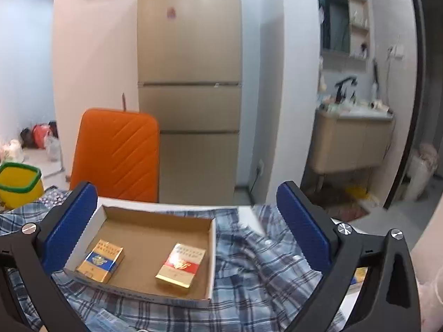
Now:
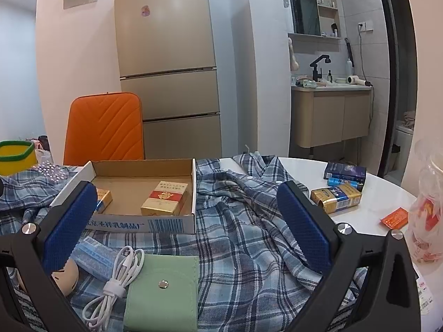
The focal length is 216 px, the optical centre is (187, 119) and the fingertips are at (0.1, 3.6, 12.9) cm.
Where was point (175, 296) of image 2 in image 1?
out of view
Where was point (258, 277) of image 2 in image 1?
out of view
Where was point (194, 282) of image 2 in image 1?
out of view
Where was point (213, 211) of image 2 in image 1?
[228, 282]
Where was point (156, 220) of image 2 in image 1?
[172, 299]
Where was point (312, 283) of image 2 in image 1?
out of view
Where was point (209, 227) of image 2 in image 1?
[222, 301]
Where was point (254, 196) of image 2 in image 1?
[271, 277]
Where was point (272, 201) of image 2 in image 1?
[287, 287]
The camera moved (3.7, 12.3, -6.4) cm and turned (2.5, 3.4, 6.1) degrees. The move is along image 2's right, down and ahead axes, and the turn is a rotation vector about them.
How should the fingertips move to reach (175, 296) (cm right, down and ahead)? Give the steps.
Match in image 1: out of view, so can't triangulate
Depth by eye ≈ 15.8 cm
Right of the camera ≈ -1.2 cm
Down from the camera ≈ 17.3 cm
From the fingertips = (right, down, depth) − fingertips = (-1.2, 17.3, 15.8) − (0.1, 3.6, 12.9) = (-1.3, 13.7, 2.9) cm
Between the fingers? no
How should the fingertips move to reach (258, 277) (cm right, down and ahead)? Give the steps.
Match in image 1: out of view, so can't triangulate
Depth by eye ≈ 18.3 cm
Right of the camera ≈ 7.8 cm
Down from the camera ≈ 17.5 cm
From the fingertips = (right, down, depth) − fingertips = (7.8, 17.5, 18.3) − (0.1, 3.6, 12.9) = (7.7, 13.9, 5.4) cm
Between the fingers? no
